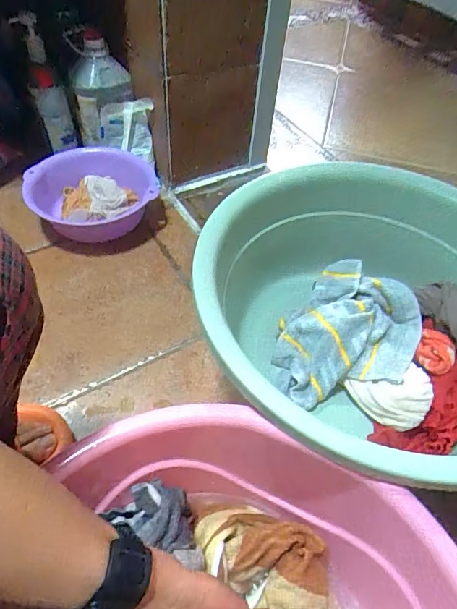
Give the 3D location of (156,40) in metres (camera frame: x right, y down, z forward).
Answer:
(-0.132, -0.486, 0.768)

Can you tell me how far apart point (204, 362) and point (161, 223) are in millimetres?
348

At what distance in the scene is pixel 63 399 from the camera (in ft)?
2.025

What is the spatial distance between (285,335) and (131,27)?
0.665 meters

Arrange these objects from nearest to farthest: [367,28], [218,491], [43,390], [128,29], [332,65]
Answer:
1. [218,491]
2. [43,390]
3. [128,29]
4. [332,65]
5. [367,28]

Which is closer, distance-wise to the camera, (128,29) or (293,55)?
(128,29)

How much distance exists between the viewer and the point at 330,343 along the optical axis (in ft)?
1.973

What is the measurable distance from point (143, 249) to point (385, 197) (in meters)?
0.445

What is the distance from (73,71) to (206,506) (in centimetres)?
85.1

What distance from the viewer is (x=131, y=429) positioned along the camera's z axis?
1.357 ft

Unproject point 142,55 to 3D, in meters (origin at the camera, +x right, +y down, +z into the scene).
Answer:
(-0.174, -0.506, 0.848)

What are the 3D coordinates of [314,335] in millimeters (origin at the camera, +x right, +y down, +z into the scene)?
(127, 45, 616)

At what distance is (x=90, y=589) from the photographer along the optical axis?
0.298 meters

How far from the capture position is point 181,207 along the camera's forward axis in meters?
0.883

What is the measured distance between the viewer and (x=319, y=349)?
0.613 m

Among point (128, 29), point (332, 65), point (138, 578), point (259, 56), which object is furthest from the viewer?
point (332, 65)

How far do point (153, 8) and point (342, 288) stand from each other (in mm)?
568

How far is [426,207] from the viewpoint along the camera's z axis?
65.3 centimetres

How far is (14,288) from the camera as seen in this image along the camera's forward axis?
0.274m

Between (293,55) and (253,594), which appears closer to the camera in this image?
(253,594)

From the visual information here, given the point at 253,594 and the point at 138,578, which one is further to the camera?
the point at 253,594

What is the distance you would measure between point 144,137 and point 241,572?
0.818 metres

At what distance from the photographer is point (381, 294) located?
63.1 centimetres
